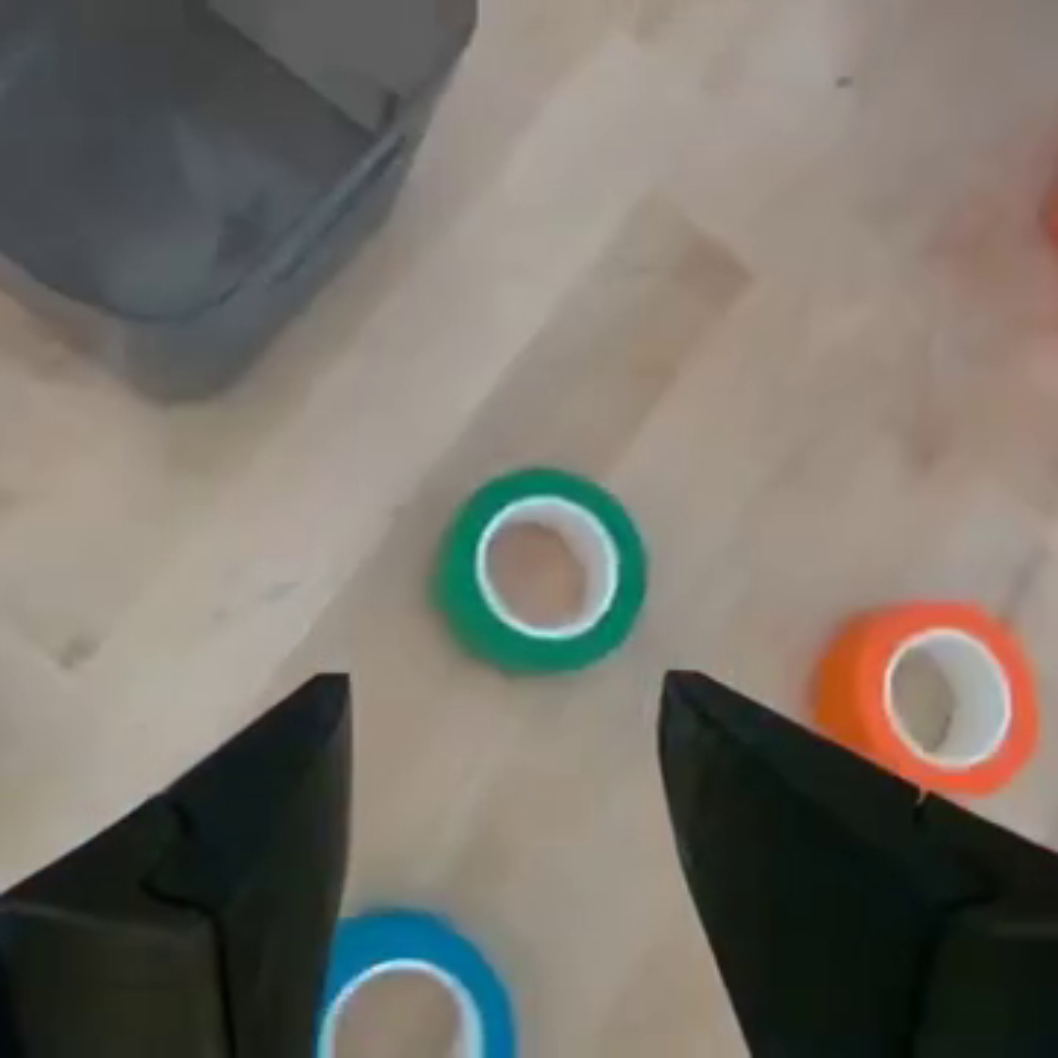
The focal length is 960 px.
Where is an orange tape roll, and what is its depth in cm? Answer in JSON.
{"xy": [950, 633], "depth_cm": 29.6}
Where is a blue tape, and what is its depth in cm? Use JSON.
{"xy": [389, 941], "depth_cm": 25.2}
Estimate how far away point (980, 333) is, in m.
0.351
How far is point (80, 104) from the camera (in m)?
0.317
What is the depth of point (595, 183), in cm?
34.0
